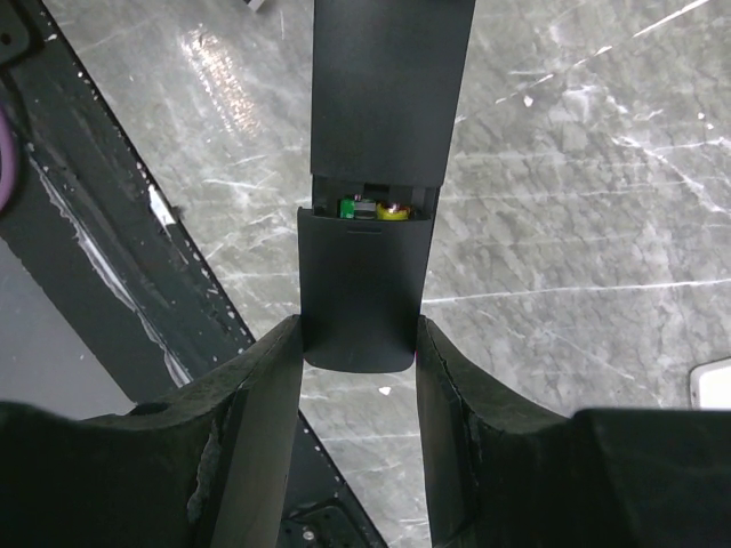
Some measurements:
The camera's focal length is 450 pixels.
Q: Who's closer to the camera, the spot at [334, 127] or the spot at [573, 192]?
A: the spot at [334, 127]
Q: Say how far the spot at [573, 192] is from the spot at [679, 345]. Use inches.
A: about 6.5 inches
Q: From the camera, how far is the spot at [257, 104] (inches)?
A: about 11.7 inches
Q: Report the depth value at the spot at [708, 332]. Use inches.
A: about 14.2 inches
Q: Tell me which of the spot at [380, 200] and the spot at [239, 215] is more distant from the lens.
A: the spot at [239, 215]
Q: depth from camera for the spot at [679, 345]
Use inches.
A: about 14.4 inches
